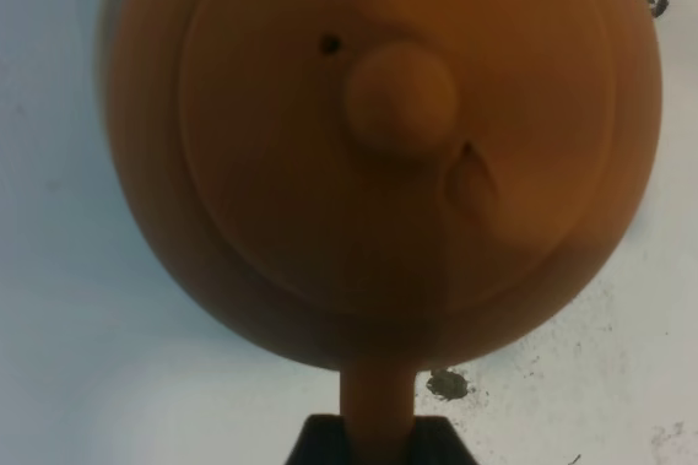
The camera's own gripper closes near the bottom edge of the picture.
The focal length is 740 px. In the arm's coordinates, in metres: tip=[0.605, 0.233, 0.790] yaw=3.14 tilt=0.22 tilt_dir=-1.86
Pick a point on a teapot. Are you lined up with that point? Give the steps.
Teapot: pixel (382, 147)
Where the gripper would land: (383, 443)
Error right in the image ≈ -0.001 m
Error up in the image ≈ 0.049 m
Image right, in the arm's axes = (cos(yaw), sin(yaw)) = (cos(3.14), sin(3.14)) = (-1.000, 0.002)
Image up, in the arm's axes = (-sin(yaw), cos(yaw)) = (-0.002, -1.000)
Move = error right × image right + error up × image up = -0.001 × (-1.000, 0.002) + 0.049 × (-0.002, -1.000) = (0.001, -0.049) m
New position = tip + move = (0.605, 0.233) + (0.001, -0.049) = (0.606, 0.184) m
Distance to move = √(0.001² + (-0.049)²) = 0.049 m
Lined up (within 0.02 m)? 0.049 ≥ 0.02, so no
